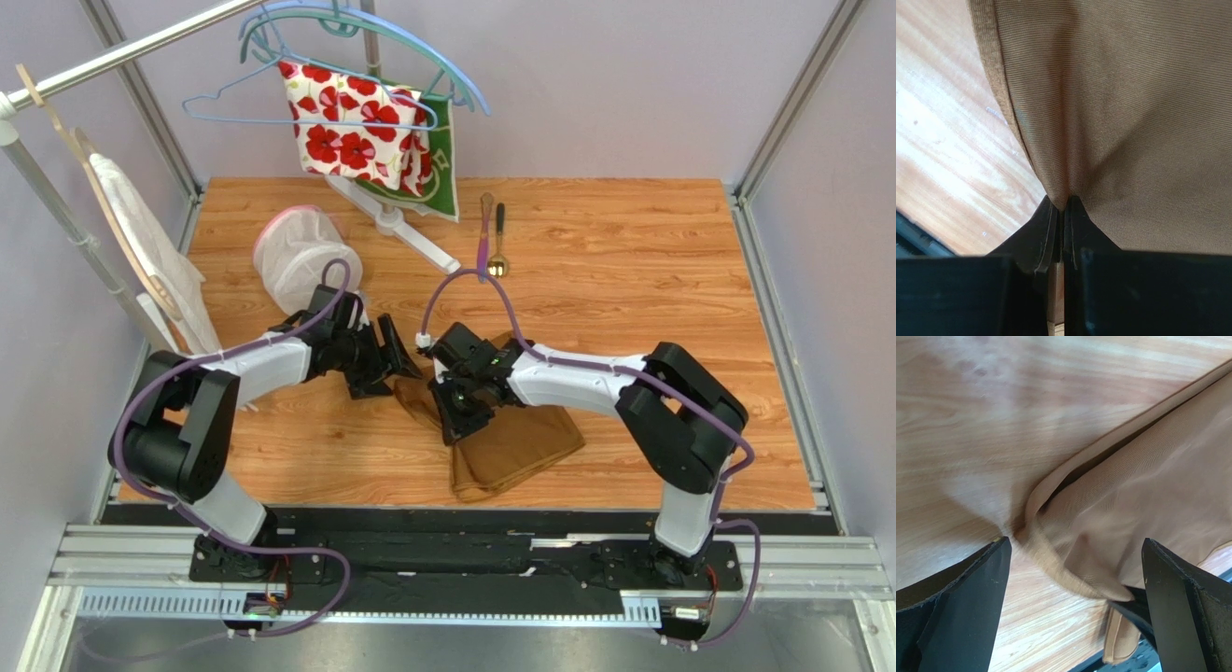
To be in line with the napkin located at <1181, 476>, the fingertips should slide 79 millimeters to the right.
For the fingertips to be even with the napkin located at <1181, 476>, the arm must advance 85 millimeters.
